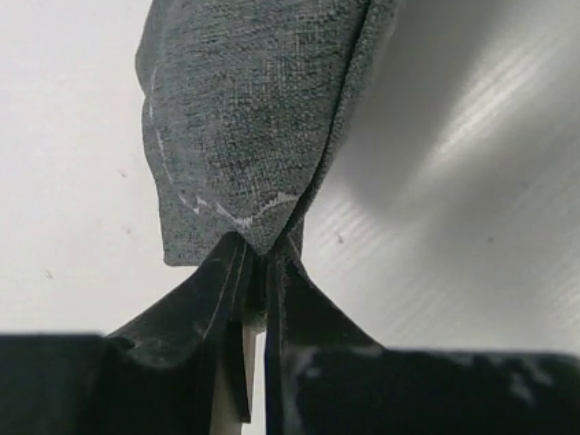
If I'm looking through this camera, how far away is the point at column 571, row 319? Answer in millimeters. about 231 mm
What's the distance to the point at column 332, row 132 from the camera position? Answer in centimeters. about 12.7 cm
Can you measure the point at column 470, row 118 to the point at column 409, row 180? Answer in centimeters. about 3.9 cm
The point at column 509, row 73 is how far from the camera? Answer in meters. about 0.223 m
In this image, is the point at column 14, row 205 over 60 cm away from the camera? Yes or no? no
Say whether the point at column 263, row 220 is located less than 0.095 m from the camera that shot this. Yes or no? no
